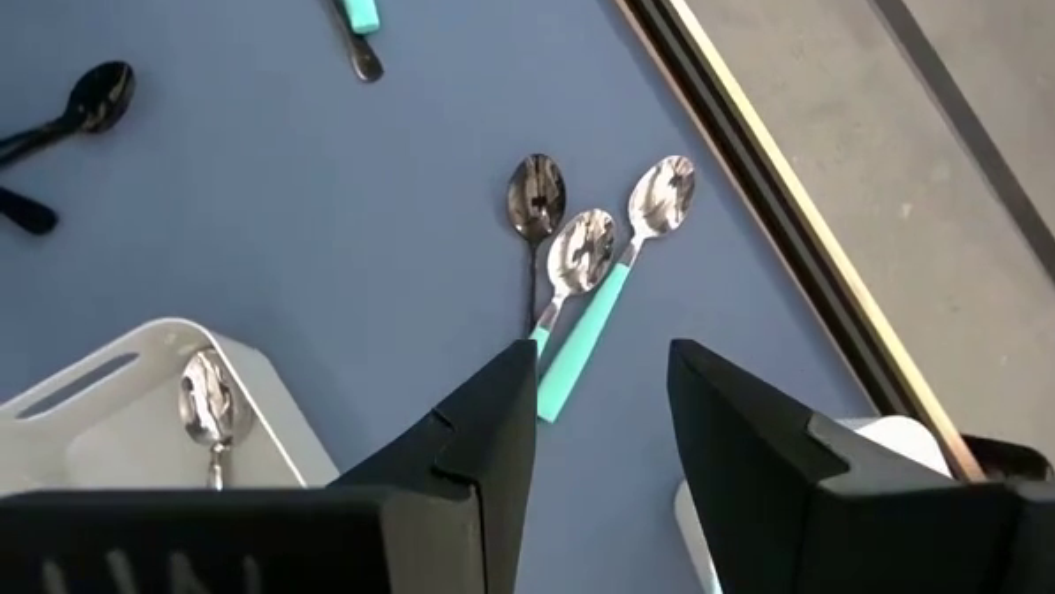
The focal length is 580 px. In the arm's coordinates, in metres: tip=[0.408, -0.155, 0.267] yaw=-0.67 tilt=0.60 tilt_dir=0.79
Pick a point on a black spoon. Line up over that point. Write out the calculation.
Black spoon: pixel (99, 92)
Where the gripper would land: (547, 402)
Offset right in the picture ≈ -0.277 m
Offset up in the picture ≈ 0.180 m
Picture right, in the arm's axes = (cos(yaw), sin(yaw)) = (cos(-0.67), sin(-0.67)) = (0.784, -0.621)
Picture up, in the arm's axes = (-sin(yaw), cos(yaw)) = (0.621, 0.784)
Move = offset right * picture right + offset up * picture up = -0.277 * (0.784, -0.621) + 0.180 * (0.621, 0.784) = (-0.105, 0.313) m
Goal = tip + move = (0.408, -0.155) + (-0.105, 0.313) = (0.303, 0.158) m
Length of the move = sqrt((-0.105)^2 + 0.313^2) = 0.330 m
Lined up before the move (within 0.02 m)? 0.330 >= 0.02, so no
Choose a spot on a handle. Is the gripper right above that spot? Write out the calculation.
Handle: pixel (568, 365)
Where the gripper would land: (547, 402)
Offset right in the picture ≈ 0.012 m
Offset up in the picture ≈ 0.024 m
Picture right, in the arm's axes = (cos(yaw), sin(yaw)) = (cos(-0.67), sin(-0.67)) = (0.784, -0.621)
Picture up, in the arm's axes = (-sin(yaw), cos(yaw)) = (0.621, 0.784)
Move = offset right * picture right + offset up * picture up = 0.012 * (0.784, -0.621) + 0.024 * (0.621, 0.784) = (0.024, 0.011) m
Goal = tip + move = (0.408, -0.155) + (0.024, 0.011) = (0.432, -0.144) m
Length of the move = sqrt(0.024^2 + 0.011^2) = 0.026 m
Lined up (within 0.02 m)? 0.026 >= 0.02, so no
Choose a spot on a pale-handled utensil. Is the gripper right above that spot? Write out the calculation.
Pale-handled utensil: pixel (578, 258)
Where the gripper would land: (547, 402)
Offset right in the picture ≈ 0.018 m
Offset up in the picture ≈ 0.090 m
Picture right, in the arm's axes = (cos(yaw), sin(yaw)) = (cos(-0.67), sin(-0.67)) = (0.784, -0.621)
Picture up, in the arm's axes = (-sin(yaw), cos(yaw)) = (0.621, 0.784)
Move = offset right * picture right + offset up * picture up = 0.018 * (0.784, -0.621) + 0.090 * (0.621, 0.784) = (0.070, 0.059) m
Goal = tip + move = (0.408, -0.155) + (0.070, 0.059) = (0.478, -0.096) m
Length of the move = sqrt(0.070^2 + 0.059^2) = 0.092 m
Lined up (within 0.02 m)? 0.092 >= 0.02, so no
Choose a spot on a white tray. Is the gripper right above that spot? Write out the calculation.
White tray: pixel (96, 437)
Where the gripper would land: (547, 402)
Offset right in the picture ≈ -0.259 m
Offset up in the picture ≈ -0.023 m
Picture right, in the arm's axes = (cos(yaw), sin(yaw)) = (cos(-0.67), sin(-0.67)) = (0.784, -0.621)
Picture up, in the arm's axes = (-sin(yaw), cos(yaw)) = (0.621, 0.784)
Move = offset right * picture right + offset up * picture up = -0.259 * (0.784, -0.621) + (-0.023) * (0.621, 0.784) = (-0.217, 0.143) m
Goal = tip + move = (0.408, -0.155) + (-0.217, 0.143) = (0.191, -0.012) m
Length of the move = sqrt((-0.217)^2 + 0.143^2) = 0.260 m
Lined up (within 0.02 m)? 0.260 >= 0.02, so no
